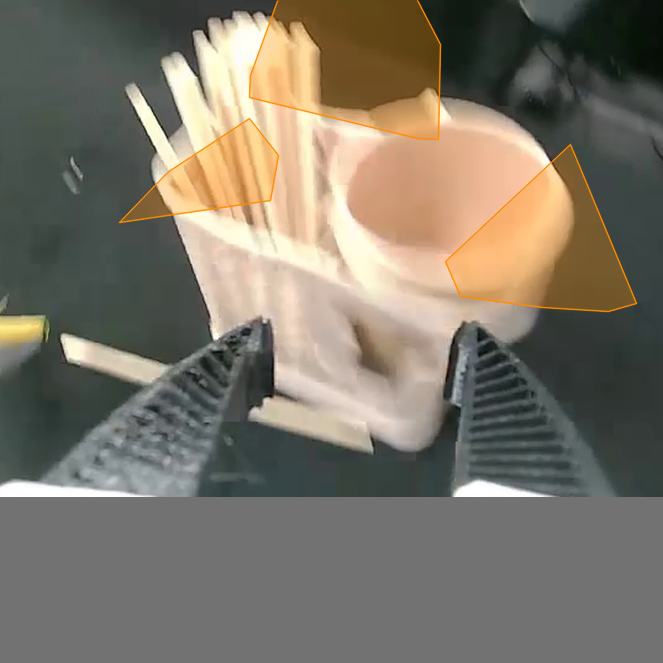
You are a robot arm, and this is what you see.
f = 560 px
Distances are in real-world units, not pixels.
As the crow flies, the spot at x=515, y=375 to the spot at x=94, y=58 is 47 cm.
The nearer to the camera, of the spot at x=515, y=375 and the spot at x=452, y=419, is the spot at x=515, y=375.
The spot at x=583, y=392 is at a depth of 33 cm.
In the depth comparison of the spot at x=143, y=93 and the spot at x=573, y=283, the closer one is the spot at x=573, y=283.
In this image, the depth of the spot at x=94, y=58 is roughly 47 cm.
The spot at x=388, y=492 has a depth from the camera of 30 cm.
